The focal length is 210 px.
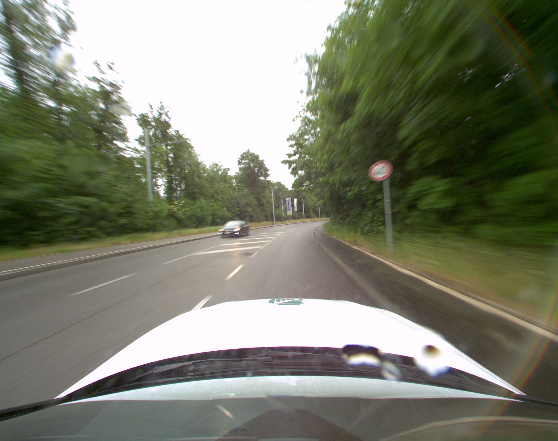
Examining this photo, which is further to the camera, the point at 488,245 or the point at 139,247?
the point at 139,247

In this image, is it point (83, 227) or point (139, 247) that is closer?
point (139, 247)

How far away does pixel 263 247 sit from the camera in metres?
11.4

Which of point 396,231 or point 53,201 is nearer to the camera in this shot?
point 396,231

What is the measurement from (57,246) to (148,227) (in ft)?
28.4

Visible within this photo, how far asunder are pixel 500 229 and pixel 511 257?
77 cm

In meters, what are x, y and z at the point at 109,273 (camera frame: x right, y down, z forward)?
(-4.99, 1.54, 5.99)

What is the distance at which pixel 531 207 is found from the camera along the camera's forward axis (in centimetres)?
388

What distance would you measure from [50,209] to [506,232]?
18182mm

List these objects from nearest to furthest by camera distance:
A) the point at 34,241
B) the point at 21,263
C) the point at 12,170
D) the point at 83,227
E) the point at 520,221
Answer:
the point at 520,221, the point at 21,263, the point at 12,170, the point at 34,241, the point at 83,227

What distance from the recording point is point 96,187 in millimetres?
13318

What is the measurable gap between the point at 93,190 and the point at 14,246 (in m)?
4.79

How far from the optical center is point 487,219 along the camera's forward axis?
5555 mm

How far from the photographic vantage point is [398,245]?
21.4 ft

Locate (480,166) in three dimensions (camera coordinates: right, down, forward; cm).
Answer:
(511, -135, 541)

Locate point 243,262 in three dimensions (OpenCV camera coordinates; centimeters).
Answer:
(-142, 152, 743)

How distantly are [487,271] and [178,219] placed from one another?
3168 centimetres

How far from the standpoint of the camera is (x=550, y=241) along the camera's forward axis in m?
3.87

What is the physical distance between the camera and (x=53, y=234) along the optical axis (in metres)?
11.2

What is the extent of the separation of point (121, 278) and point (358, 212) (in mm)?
11091

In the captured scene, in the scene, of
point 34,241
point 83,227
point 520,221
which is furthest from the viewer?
point 83,227

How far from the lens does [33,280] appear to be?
540 centimetres

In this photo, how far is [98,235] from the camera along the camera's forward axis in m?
13.4
